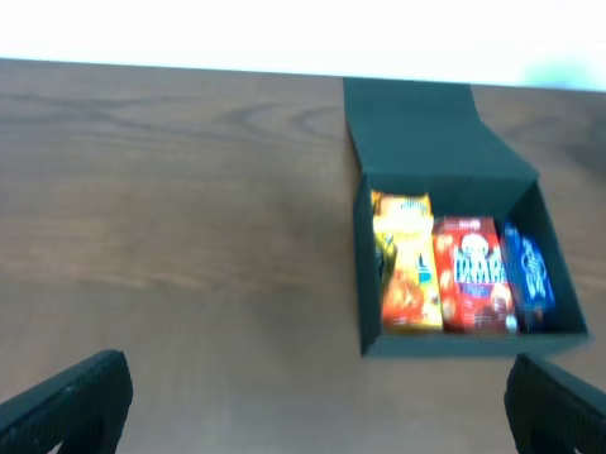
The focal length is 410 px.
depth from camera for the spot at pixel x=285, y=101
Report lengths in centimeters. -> 59.4 centimetres.
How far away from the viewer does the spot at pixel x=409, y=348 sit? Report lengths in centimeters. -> Its depth is about 37.9 centimetres.
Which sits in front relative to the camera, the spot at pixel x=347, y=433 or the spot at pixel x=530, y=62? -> Closer: the spot at pixel x=347, y=433
